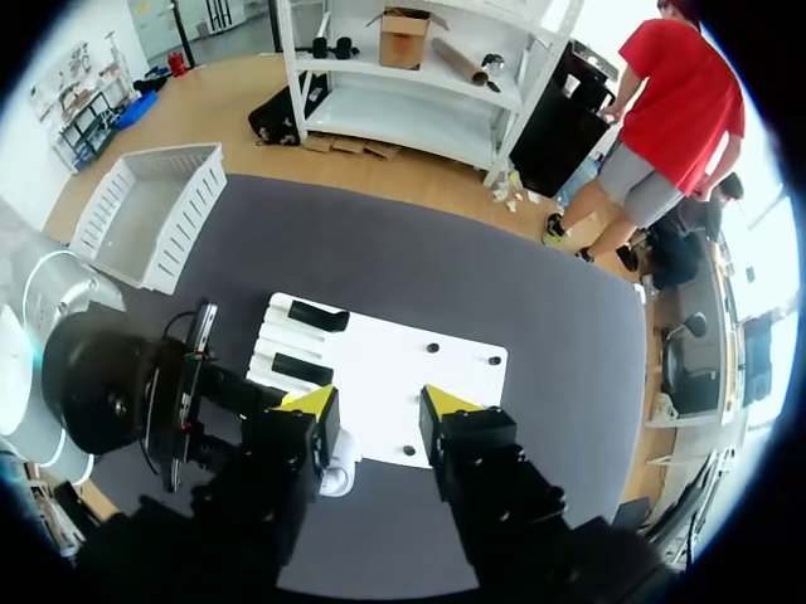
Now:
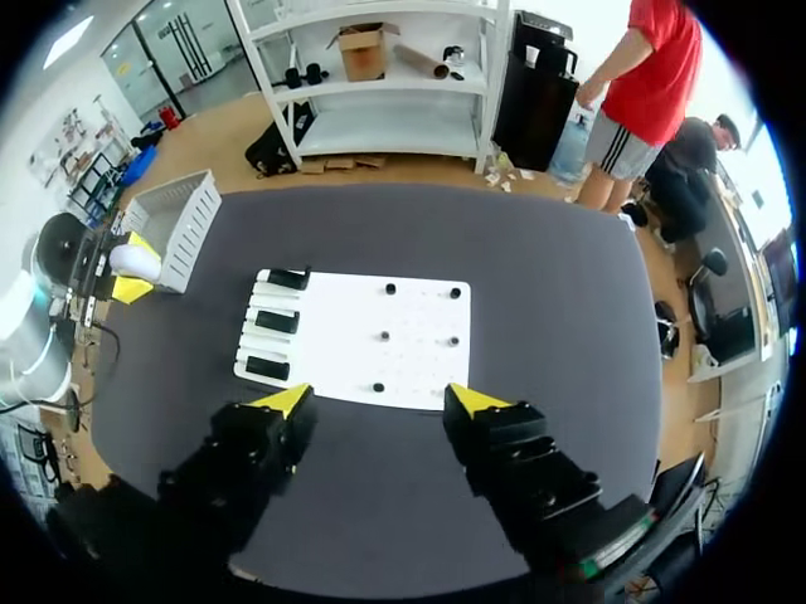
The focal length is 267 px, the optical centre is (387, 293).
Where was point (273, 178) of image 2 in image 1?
[274, 148]
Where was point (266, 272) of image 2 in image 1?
[285, 300]
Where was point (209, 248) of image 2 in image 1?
[206, 243]
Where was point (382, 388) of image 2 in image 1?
[412, 451]
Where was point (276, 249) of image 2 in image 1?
[290, 266]
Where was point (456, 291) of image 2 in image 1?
[496, 359]
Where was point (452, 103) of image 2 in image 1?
[475, 109]
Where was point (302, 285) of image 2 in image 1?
[335, 329]
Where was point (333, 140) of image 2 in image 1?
[346, 121]
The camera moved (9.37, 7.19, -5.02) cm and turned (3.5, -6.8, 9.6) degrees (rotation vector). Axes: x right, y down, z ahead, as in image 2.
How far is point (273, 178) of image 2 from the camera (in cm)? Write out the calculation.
Match in image 1: (274, 148)
Lens distortion: too large to triangulate
Depth by eye: about 155.7 cm
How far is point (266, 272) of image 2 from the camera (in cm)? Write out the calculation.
Match in image 1: (285, 300)
Lens distortion: too large to triangulate
Depth by eye: about 36.2 cm
